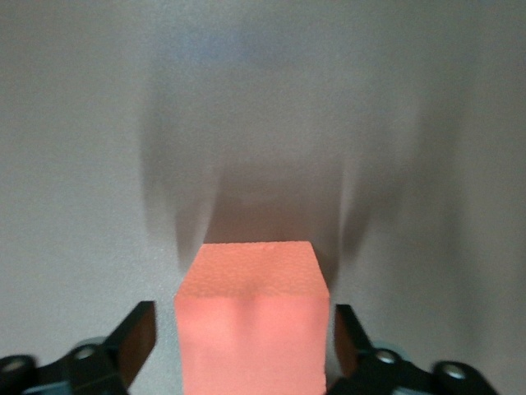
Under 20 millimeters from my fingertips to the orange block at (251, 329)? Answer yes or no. No
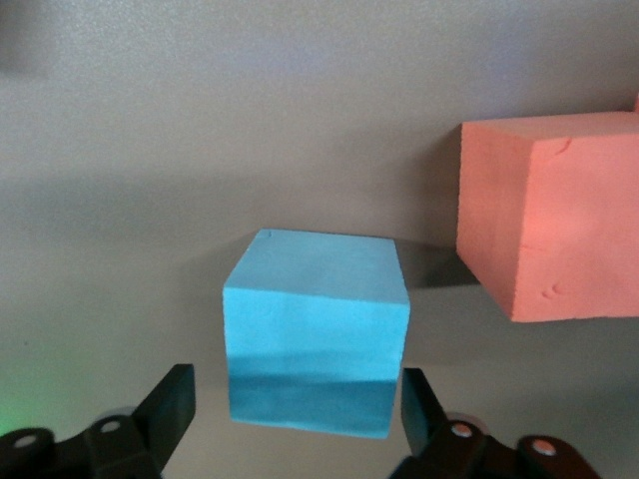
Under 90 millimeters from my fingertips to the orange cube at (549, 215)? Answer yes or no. No
